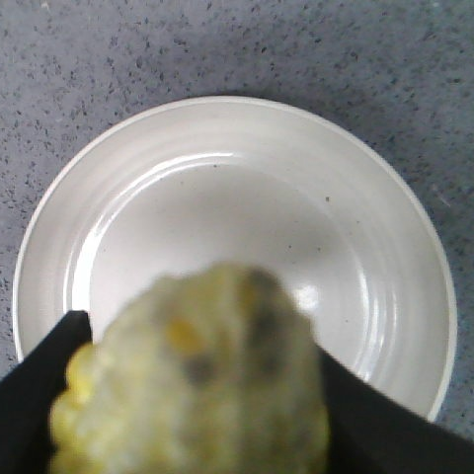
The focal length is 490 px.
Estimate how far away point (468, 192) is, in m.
0.227
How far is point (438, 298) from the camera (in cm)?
20.7
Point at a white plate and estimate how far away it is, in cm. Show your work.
Position in the image: (196, 183)
Endpoints: (35, 213), (449, 274)
Span in pixels = sqrt((449 - 35)^2 + (274 - 213)^2) = 418 px
Real span ≈ 18.5 cm
Distance = focal length * real span / span in pixels = 490 * 18.5 / 418 = 21.7 cm
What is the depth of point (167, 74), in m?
0.248
